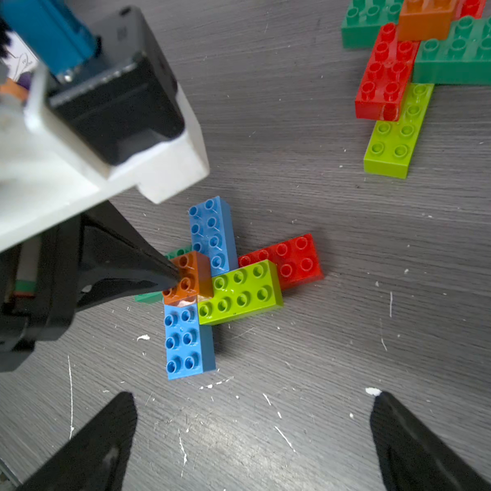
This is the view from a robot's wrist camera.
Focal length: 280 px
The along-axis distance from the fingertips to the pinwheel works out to 0.096m.
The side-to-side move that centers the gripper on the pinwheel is 0.013m to the left.
